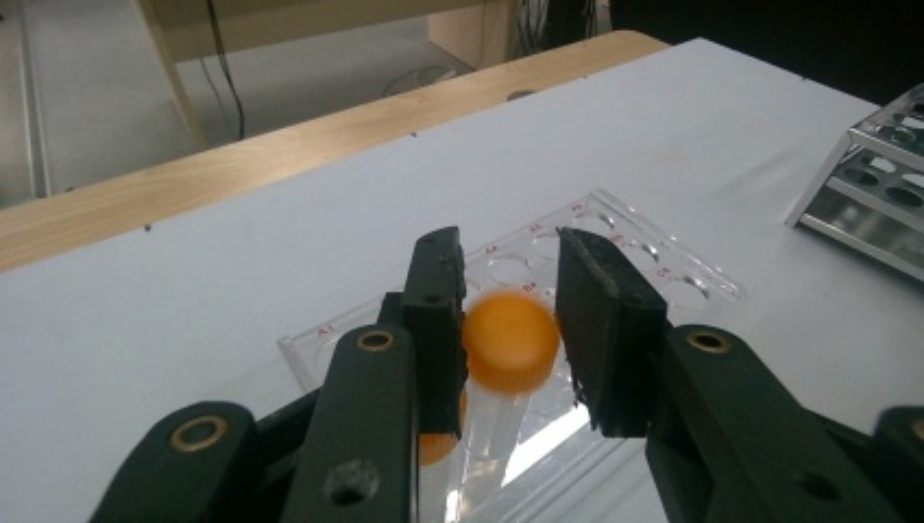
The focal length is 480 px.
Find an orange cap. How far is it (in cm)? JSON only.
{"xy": [508, 327], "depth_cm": 9.0}
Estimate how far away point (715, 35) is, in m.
1.144
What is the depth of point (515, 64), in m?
0.540
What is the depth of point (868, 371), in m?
0.241
